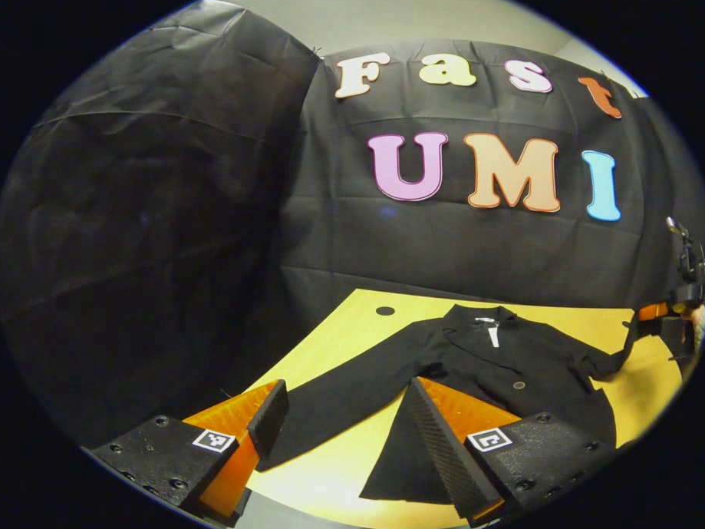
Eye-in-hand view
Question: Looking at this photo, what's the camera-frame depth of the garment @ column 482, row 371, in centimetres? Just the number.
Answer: 35.7

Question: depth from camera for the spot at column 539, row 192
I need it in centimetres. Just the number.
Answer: 59.7

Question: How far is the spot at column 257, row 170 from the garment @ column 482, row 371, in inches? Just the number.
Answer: 35.0

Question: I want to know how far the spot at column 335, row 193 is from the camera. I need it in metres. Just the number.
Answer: 0.938

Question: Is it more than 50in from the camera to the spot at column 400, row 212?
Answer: no

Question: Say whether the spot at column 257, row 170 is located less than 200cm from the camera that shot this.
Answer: yes

